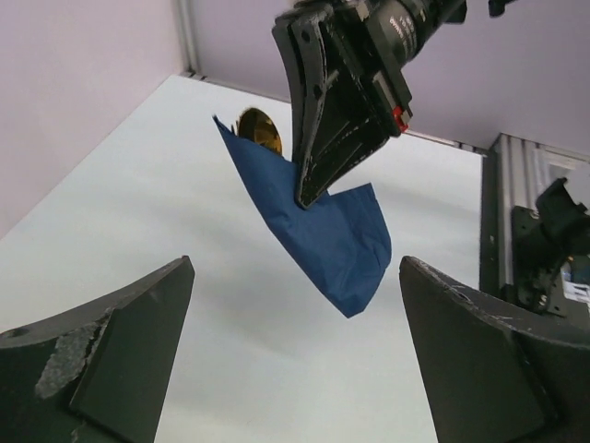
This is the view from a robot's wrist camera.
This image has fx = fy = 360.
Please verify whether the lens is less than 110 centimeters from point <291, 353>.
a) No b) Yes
b
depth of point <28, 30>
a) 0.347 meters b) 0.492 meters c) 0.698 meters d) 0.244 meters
b
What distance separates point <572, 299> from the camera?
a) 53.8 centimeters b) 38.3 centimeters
a
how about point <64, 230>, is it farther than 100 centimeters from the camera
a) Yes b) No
b
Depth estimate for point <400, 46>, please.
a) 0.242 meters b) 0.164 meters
a
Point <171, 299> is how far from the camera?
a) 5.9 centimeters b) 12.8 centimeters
b
